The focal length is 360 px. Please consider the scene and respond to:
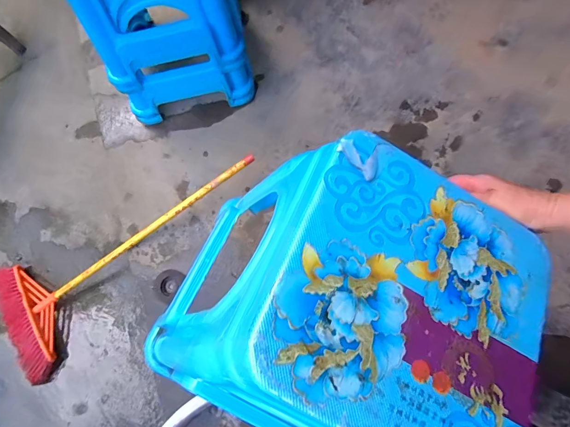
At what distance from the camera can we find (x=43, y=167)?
1227 millimetres

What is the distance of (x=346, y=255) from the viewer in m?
0.345

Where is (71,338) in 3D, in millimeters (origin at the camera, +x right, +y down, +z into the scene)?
(-698, 408, 1093)

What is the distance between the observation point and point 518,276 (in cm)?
41.0

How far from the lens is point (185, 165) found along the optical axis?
112.5 centimetres

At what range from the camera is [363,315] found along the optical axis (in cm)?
33.3

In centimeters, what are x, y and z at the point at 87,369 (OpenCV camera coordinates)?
(-61.3, 48.4, 104.3)

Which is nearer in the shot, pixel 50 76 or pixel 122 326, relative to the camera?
pixel 122 326

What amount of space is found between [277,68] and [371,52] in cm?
32.1

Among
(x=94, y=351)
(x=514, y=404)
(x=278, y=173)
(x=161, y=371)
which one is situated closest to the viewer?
(x=514, y=404)

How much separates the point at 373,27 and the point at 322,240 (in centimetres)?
117.7

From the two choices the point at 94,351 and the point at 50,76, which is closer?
the point at 94,351

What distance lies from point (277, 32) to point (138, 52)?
532 millimetres

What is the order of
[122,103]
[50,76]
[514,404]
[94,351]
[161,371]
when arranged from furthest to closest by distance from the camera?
[50,76]
[122,103]
[94,351]
[161,371]
[514,404]

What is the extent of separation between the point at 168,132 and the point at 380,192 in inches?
38.27

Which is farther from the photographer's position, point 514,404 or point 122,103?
point 122,103

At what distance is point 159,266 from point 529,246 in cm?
90.7

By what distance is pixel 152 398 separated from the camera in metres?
1.034

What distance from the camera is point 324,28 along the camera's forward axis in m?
1.230

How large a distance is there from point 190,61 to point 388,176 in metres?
0.782

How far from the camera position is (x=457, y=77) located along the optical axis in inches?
49.69

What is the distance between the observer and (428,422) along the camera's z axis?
1.066 feet

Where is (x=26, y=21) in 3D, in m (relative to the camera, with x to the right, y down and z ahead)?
(-1.067, -0.796, 1.362)
